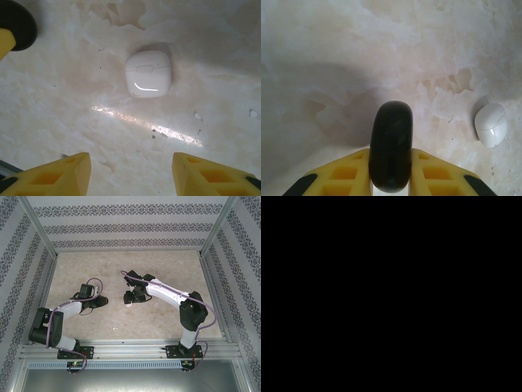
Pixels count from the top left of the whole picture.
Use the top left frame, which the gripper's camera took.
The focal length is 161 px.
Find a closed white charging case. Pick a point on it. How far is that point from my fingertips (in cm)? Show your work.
Where the fingertips would meet: pixel (131, 160), depth ≈ 9.3 cm
Closed white charging case: pixel (148, 73), depth ≈ 14.9 cm
Forward = object depth - fingertip depth = 14.9 - 9.3 = 5.6 cm
Right of the fingertips ≈ 1.6 cm
Down from the fingertips ≈ -5.9 cm
Distance = sqrt(forward^2 + right^2 + down^2) = sqrt(5.6^2 + 1.6^2 + (-5.9)^2) = 8.3 cm
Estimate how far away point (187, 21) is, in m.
0.15
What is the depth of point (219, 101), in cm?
16.1
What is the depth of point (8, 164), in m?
0.29
